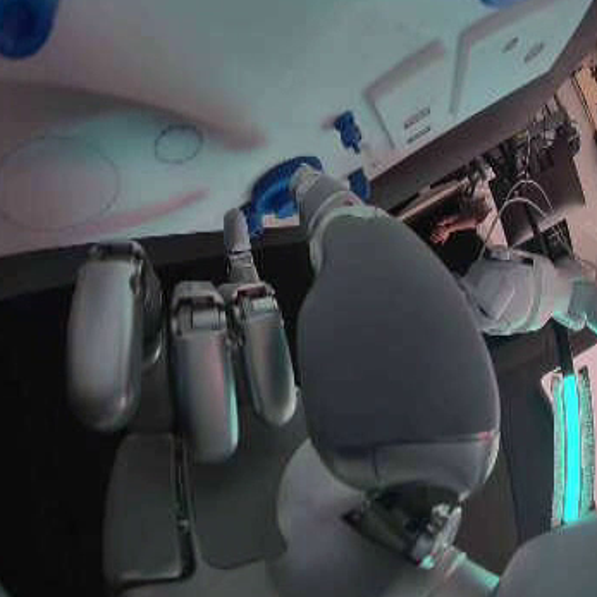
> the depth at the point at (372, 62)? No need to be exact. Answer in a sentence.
Along the camera's viewing axis, the point at (372, 62) is 9 cm out.
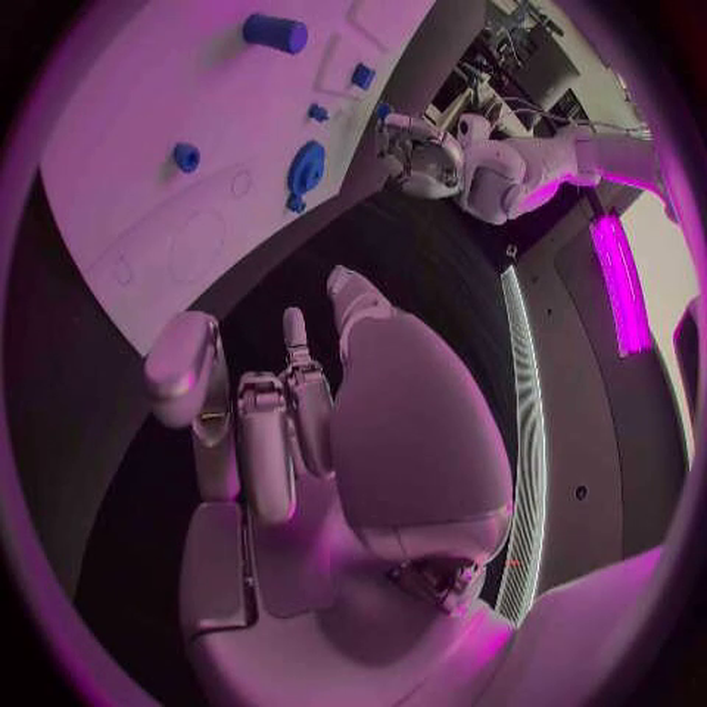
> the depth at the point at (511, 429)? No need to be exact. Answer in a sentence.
Along the camera's viewing axis, the point at (511, 429) is 104 cm out.
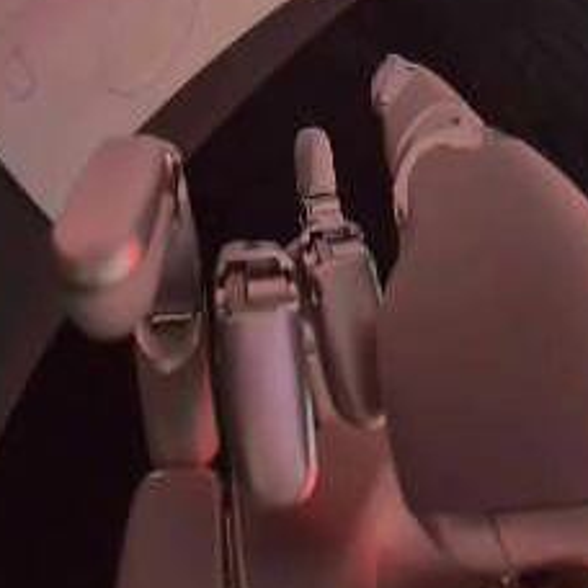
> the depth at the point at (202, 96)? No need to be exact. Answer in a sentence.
Along the camera's viewing axis, the point at (202, 96) is 26 cm out.
